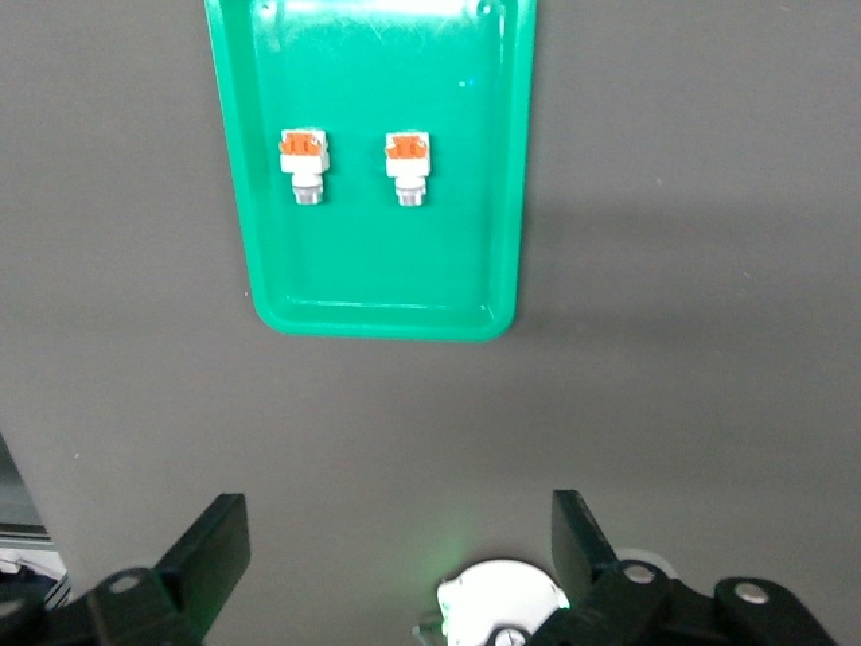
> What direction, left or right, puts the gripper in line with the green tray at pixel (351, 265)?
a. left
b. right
a.
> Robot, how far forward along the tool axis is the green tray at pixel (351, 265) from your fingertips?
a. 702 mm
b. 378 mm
b.
